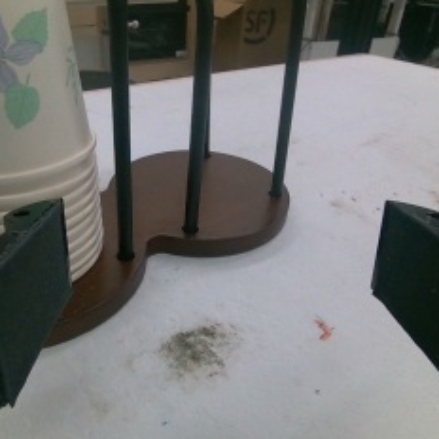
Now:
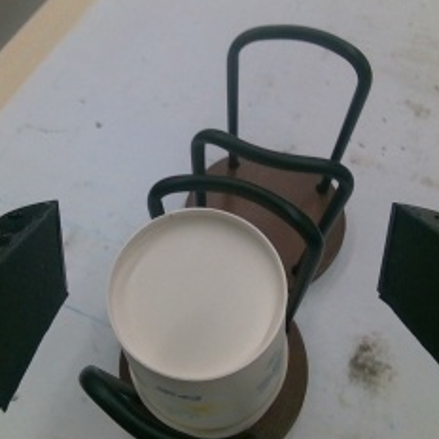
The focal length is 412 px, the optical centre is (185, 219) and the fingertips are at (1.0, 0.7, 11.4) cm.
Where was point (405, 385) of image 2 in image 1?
[224, 393]
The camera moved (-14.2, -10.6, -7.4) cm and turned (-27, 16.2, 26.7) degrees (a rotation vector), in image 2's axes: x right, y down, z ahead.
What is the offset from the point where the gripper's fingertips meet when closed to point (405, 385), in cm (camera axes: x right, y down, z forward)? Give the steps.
Same point in image 1: (224, 393)
Lens distortion: small
Without the rotation = (224, 393) rotated by (27, -16.2, -26.7) degrees = (136, 188)
Disparity in x = 136 - 405 = -269 px
Pixels from centre = 136 - 185 = -49 px
Depth = (focal length × move right - pixels from centre × move ahead) / disparity = (412 × (-14.2) - (-49) × (-7.4)) / (-269) = (-5850.4 - 362.6) / (-269) = -6213 / (-269) = 23.1 cm
Right of the camera ≈ 12.5 cm
Down from the camera ≈ 9.4 cm
From the fingertips = (right, down, depth) - fingertips = (12.5, 9.4, 23.1) - (1.0, 0.7, 11.4) = (11.5, 8.7, 11.7) cm
Between the fingers? no
